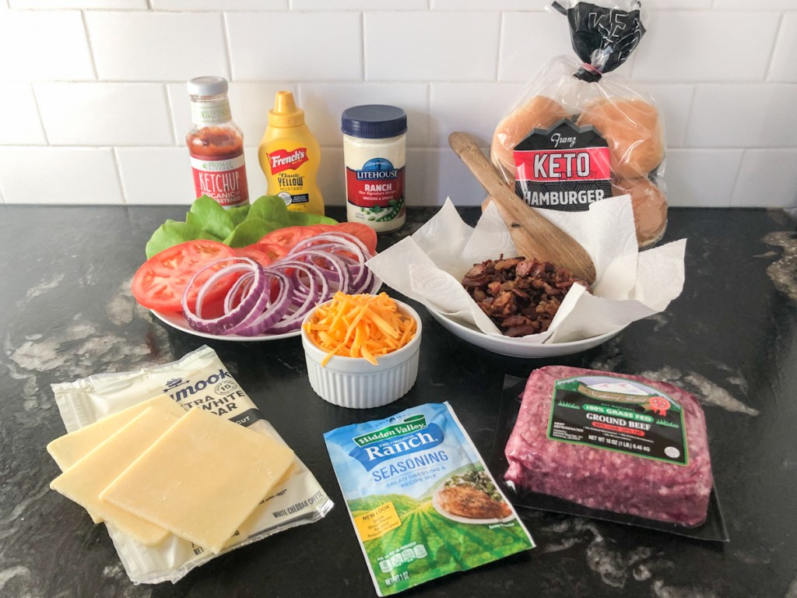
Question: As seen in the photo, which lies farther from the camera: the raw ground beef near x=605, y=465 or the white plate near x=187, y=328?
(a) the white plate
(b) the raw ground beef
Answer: (a)

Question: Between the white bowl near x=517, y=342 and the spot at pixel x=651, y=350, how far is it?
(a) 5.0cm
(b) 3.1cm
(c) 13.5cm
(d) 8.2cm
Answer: (c)

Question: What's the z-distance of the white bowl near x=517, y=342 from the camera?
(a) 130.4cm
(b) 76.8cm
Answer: (b)

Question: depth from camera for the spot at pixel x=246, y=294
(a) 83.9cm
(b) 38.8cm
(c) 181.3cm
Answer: (a)

